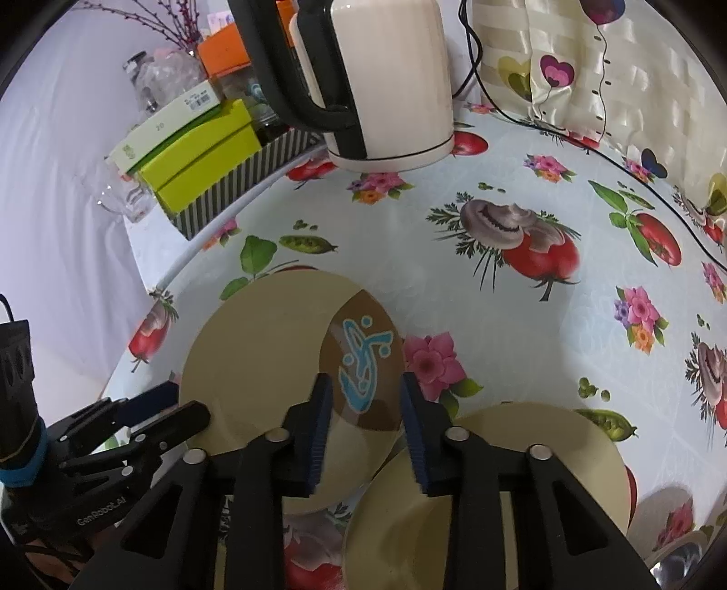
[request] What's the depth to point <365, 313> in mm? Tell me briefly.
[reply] Point <365, 313> is at a depth of 150 mm.
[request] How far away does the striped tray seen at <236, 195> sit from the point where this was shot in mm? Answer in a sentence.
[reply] The camera is separated from the striped tray seen at <236, 195> by 288 mm.
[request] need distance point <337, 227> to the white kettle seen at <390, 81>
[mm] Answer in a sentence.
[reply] The vector from point <337, 227> to the white kettle seen at <390, 81> has a length of 134 mm.
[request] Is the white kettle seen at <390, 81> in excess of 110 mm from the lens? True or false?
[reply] True.
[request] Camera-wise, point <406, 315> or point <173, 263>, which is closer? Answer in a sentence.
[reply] Of point <406, 315> and point <173, 263>, the shallower in depth is point <406, 315>.
